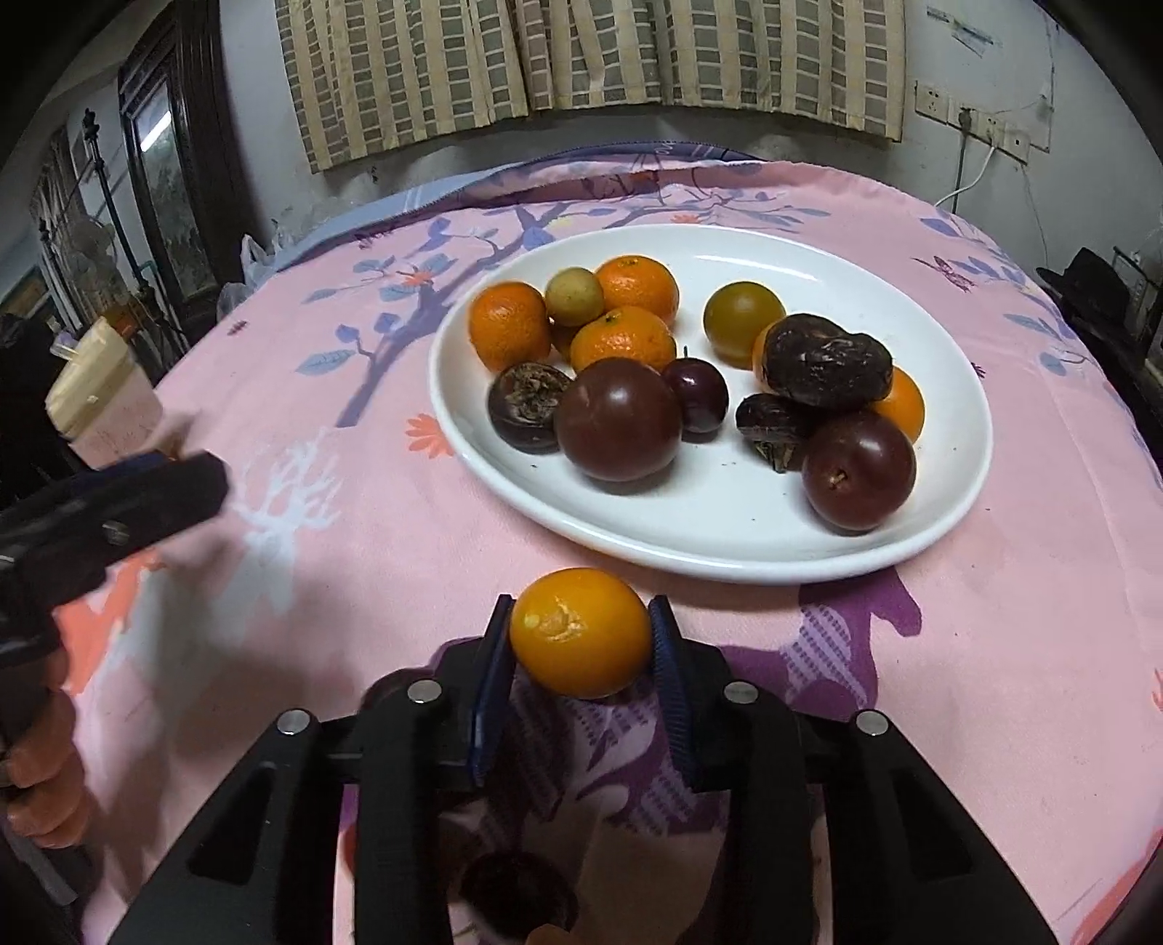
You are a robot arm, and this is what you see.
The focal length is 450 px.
### How far do you reckon the white plate at (720, 516) is from the dark wrinkled fruit at (818, 366) in mm? Answer in a sentence.
The Euclidean distance from the white plate at (720, 516) to the dark wrinkled fruit at (818, 366) measures 60mm.

### Tell me which of the dark wrinkled fruit at (818, 366) and the white plate at (720, 516) sits nearer to the lens. Answer in a sentence.
Looking at the dark wrinkled fruit at (818, 366) and the white plate at (720, 516), the camera sits closer to the dark wrinkled fruit.

### In this image, is the orange at (579, 624) narrower than 20mm? Return a boolean.
false

